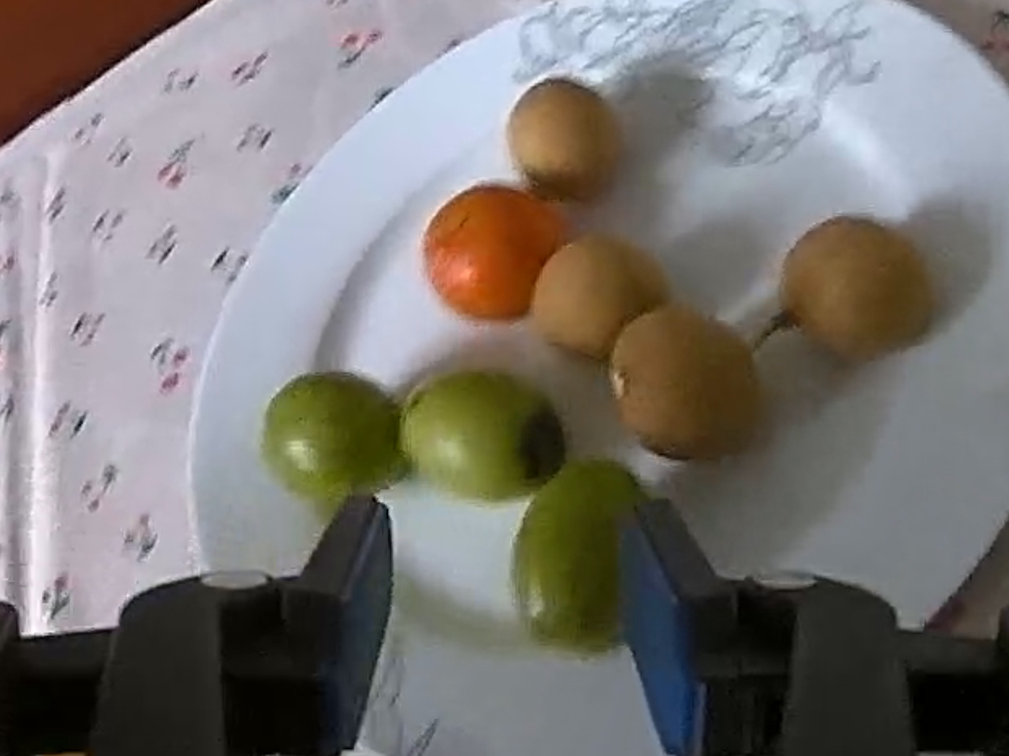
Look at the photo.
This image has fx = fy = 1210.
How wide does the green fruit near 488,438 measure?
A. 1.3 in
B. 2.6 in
A.
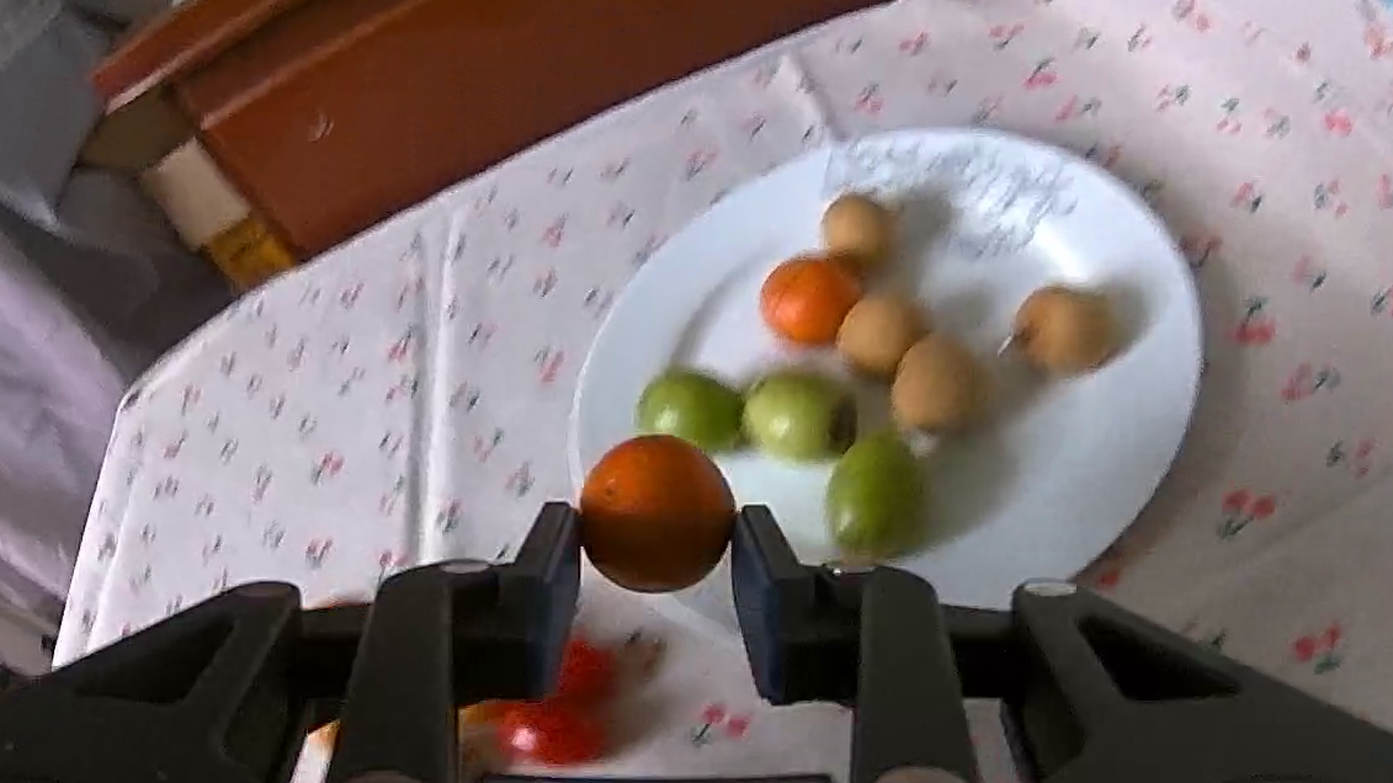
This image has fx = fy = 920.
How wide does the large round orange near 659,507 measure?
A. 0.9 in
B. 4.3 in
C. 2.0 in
A.
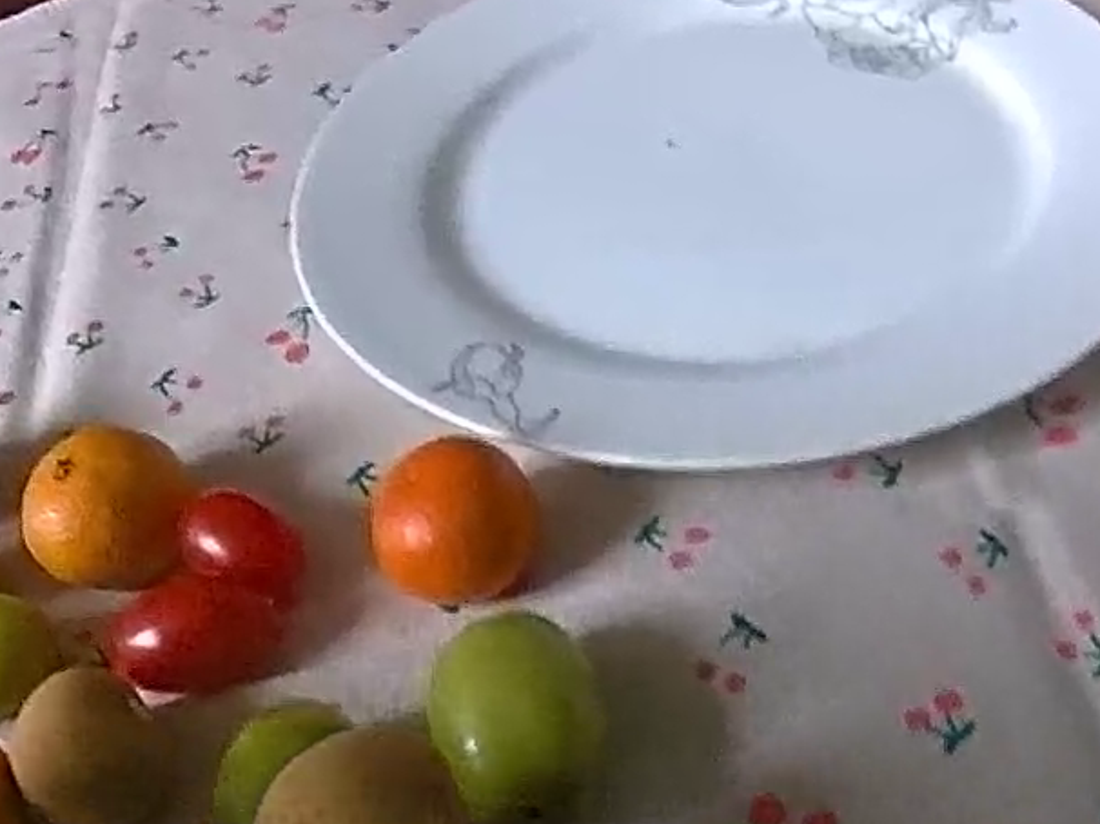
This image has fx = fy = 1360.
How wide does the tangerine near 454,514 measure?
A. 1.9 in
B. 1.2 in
B.
